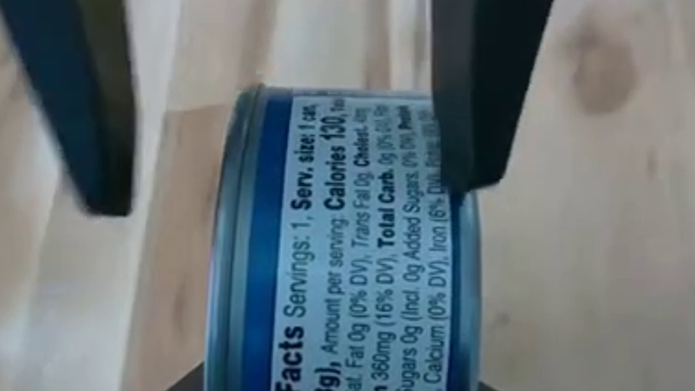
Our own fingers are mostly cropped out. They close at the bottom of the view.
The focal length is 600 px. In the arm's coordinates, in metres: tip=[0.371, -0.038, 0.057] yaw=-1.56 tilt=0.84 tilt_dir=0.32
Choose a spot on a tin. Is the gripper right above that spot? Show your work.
Tin: pixel (338, 329)
Where the gripper would land: (322, 384)
Error right in the picture ≈ 0.011 m
Error up in the picture ≈ -0.004 m
Picture right, in the arm's axes = (cos(yaw), sin(yaw)) = (cos(-1.56), sin(-1.56)) = (0.011, -1.000)
Picture up, in the arm's axes = (-sin(yaw), cos(yaw)) = (1.000, 0.011)
Move = error right × picture right + error up × picture up = 0.011 × (0.011, -1.000) + (-0.004) × (1.000, 0.011) = (-0.004, -0.011) m
Goal = tip + move = (0.371, -0.038) + (-0.004, -0.011) = (0.367, -0.049) m
Length of the move = √((-0.004)² + (-0.011)²) = 0.012 m
Lined up (within 0.02 m)? 0.012 < 0.02, so yes
